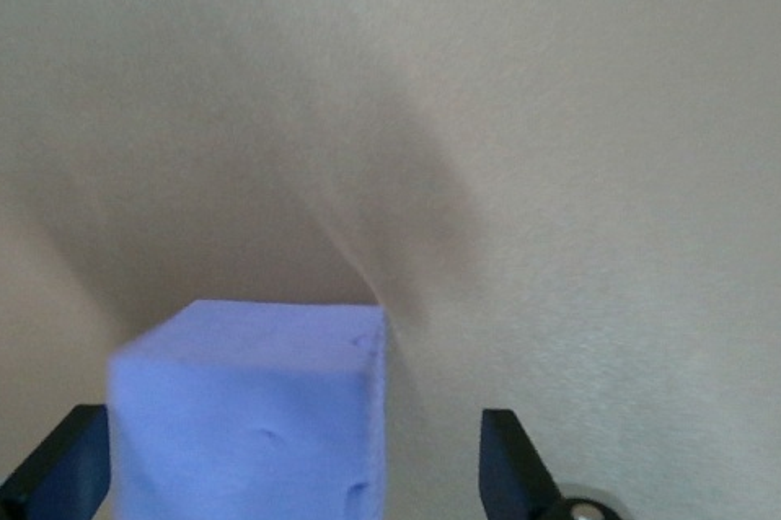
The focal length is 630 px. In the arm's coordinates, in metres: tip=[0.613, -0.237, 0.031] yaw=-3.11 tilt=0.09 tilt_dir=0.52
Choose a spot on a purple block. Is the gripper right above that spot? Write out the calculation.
Purple block: pixel (251, 439)
Where the gripper would land: (296, 441)
Error right in the image ~ -0.007 m
Error up in the image ~ 0.012 m
Image right, in the arm's axes = (cos(yaw), sin(yaw)) = (cos(-3.11), sin(-3.11)) = (-1.000, -0.032)
Image up, in the arm's axes = (-sin(yaw), cos(yaw)) = (0.032, -1.000)
Move = error right * image right + error up * image up = -0.007 * (-1.000, -0.032) + 0.012 * (0.032, -1.000) = (0.007, -0.012) m
Goal = tip + move = (0.613, -0.237) + (0.007, -0.012) = (0.620, -0.249) m
Length of the move = sqrt(0.007**2 + (-0.012)**2) = 0.014 m
Lined up (within 0.02 m)? 0.014 < 0.02, so yes
